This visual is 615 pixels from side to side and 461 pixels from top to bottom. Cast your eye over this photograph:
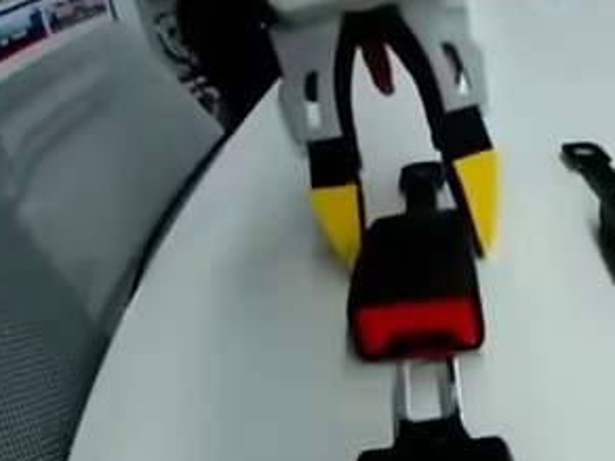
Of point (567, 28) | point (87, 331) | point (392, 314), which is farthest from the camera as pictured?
point (567, 28)

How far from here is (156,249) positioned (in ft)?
1.05

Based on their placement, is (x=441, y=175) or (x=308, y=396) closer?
(x=308, y=396)

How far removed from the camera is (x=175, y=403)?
0.619 ft

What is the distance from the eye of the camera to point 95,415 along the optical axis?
0.662 ft

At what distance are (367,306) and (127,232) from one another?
0.28 meters

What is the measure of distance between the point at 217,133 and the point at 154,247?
0.626ft

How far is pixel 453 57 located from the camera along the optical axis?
0.19 meters

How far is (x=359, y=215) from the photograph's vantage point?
198mm

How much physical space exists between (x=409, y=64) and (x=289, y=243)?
0.12 metres

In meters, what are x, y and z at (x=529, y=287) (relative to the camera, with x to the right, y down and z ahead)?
(0.095, 0.022, 0.174)

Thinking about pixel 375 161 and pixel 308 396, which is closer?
pixel 308 396

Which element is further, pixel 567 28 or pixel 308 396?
pixel 567 28

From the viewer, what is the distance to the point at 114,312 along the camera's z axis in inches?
12.54

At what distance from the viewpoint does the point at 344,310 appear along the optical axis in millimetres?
199

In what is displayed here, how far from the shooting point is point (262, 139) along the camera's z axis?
1.386 feet

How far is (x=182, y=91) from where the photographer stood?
45.6 cm

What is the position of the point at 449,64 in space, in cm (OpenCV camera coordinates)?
(5.9, -7.9, 18.8)

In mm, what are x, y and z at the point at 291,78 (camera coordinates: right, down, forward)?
(-10, -71, 201)

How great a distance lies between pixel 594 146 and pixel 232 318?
0.24 metres

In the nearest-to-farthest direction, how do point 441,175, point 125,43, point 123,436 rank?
point 123,436, point 441,175, point 125,43

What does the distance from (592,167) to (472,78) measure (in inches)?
4.17

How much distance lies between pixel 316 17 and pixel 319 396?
0.16 meters
